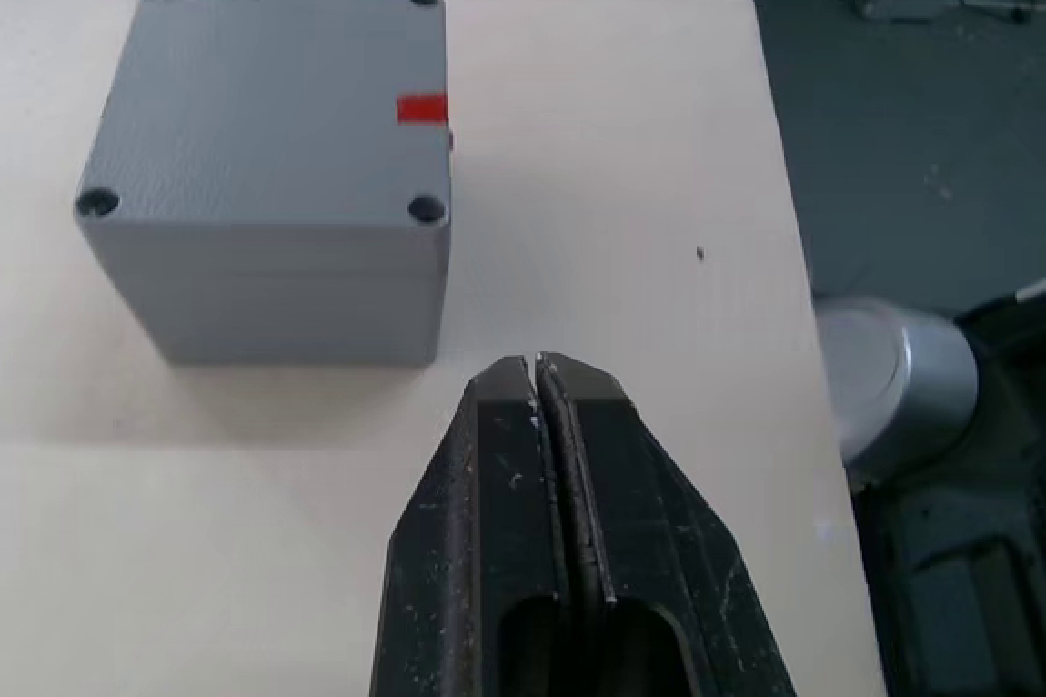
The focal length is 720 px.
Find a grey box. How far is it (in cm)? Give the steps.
Location: (264, 202)
Endpoints: (86, 168), (448, 171)
Size in the image = √((448 - 86)² + (171 - 168)²) = 362 px
True size ≈ 7.1 cm
Depth = focal length × true size / size in the image = 720 × 7.1 / 362 = 14.1 cm
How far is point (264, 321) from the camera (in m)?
0.163
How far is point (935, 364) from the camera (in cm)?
32.4
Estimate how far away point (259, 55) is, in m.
0.159
